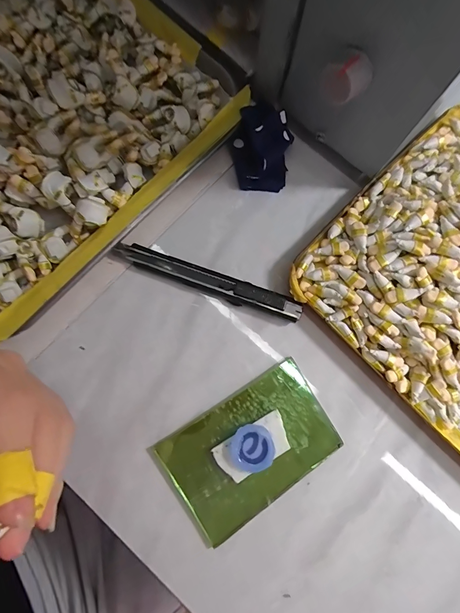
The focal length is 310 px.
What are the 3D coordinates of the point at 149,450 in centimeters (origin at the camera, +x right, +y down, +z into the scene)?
(-5.1, 9.2, 20.1)

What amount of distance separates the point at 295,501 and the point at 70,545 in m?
0.252

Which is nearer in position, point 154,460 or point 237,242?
point 154,460

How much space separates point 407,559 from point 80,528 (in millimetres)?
291

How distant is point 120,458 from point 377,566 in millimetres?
172

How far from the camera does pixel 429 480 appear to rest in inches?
7.85

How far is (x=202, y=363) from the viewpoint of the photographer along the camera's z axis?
213 millimetres

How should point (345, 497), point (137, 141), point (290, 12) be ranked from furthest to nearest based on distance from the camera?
point (137, 141)
point (345, 497)
point (290, 12)

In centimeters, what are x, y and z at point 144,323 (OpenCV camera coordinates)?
(-5.9, 1.2, 21.7)

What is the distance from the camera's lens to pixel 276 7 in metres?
0.176

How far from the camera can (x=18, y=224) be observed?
0.204 metres

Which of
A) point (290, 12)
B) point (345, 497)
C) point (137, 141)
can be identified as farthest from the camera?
point (137, 141)

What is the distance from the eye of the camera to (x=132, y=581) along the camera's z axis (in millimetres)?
310

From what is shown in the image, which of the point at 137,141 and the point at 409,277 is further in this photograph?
the point at 137,141

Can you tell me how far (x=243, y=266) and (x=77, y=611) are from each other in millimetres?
362

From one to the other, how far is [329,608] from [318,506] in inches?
2.23

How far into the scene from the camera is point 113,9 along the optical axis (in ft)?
0.756

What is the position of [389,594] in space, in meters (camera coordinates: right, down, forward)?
(0.097, 0.174, 0.190)

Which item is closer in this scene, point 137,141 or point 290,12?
point 290,12

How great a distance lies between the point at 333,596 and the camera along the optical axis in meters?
0.189

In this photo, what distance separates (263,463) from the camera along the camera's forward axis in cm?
19.2

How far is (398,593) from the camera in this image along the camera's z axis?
0.624ft

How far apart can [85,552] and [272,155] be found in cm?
40.2
